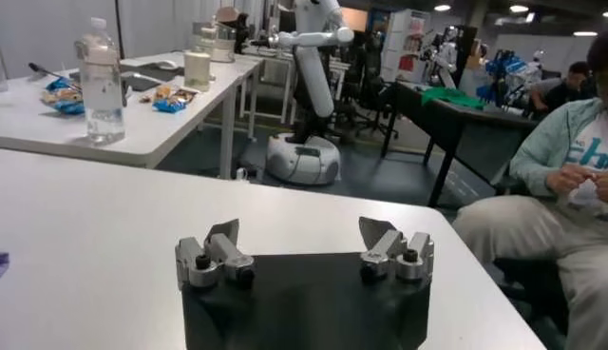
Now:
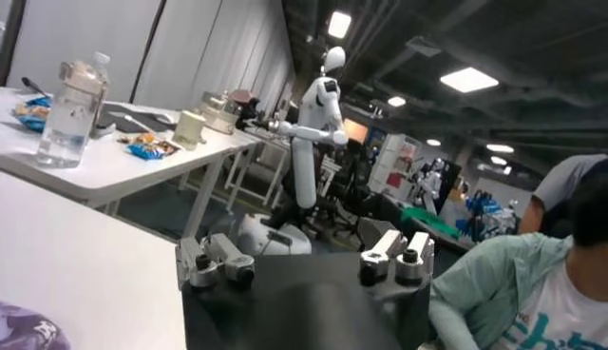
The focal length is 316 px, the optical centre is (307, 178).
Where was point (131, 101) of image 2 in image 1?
[122, 54]
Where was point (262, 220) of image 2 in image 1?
[287, 138]
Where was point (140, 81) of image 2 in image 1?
[122, 30]
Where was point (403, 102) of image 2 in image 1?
out of view
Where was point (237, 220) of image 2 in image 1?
[262, 145]
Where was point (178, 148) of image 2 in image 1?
[195, 93]
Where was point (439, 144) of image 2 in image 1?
[449, 7]
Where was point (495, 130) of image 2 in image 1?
out of view
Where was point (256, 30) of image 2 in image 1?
out of view
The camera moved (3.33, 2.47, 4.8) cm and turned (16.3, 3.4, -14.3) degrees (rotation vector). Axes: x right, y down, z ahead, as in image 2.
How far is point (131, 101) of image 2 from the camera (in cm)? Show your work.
Same point in image 1: (122, 54)
Lens distortion: small
Corrected for the turn = (122, 54) rotated by (-16.3, -3.4, 14.3) degrees = (137, 106)
Parallax in x = 137 − 131 = 6 px, too small to triangulate
Depth ≈ 291.2 cm
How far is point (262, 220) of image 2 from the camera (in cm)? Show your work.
Same point in image 1: (287, 138)
Lens distortion: small
Corrected for the turn = (287, 138) rotated by (-16.3, -3.4, 14.3) degrees = (267, 222)
Parallax in x = 267 − 262 = 5 px, too small to triangulate
Depth ≈ 241.5 cm
